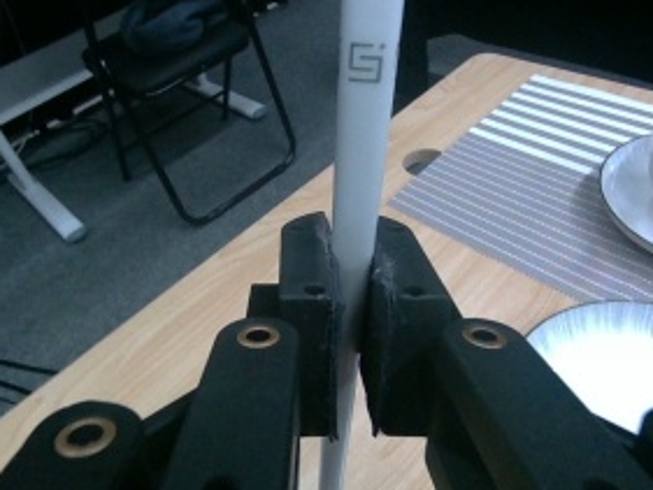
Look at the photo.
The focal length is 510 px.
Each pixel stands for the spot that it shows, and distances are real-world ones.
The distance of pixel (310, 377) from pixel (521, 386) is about 0.033 m.
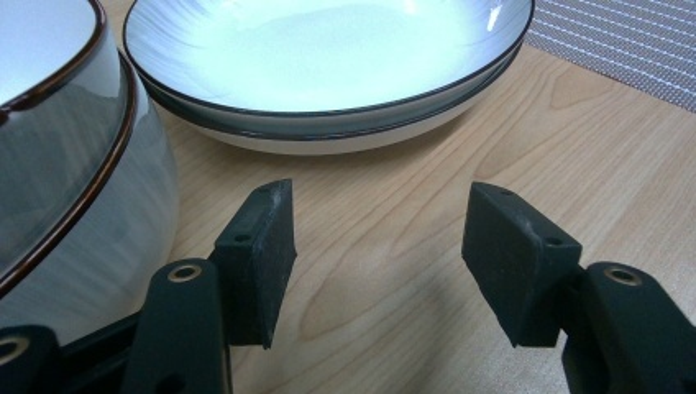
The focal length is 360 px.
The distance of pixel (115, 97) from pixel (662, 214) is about 0.173 m.
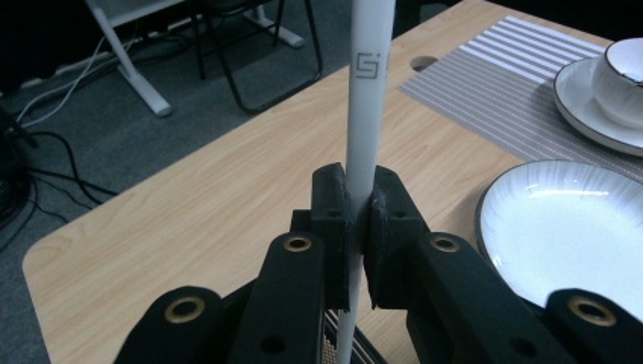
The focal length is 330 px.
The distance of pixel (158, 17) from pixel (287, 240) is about 2.140 m.
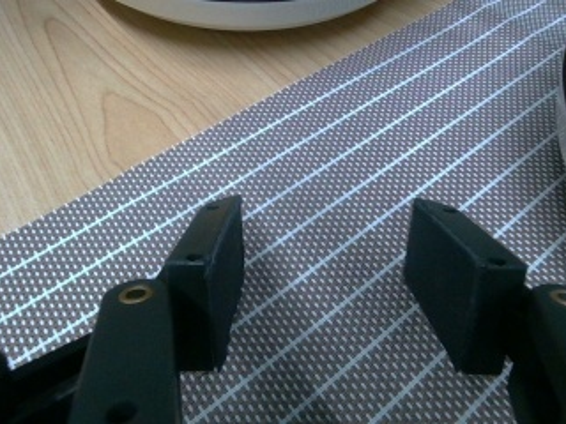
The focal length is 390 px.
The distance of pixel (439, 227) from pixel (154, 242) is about 0.079 m.
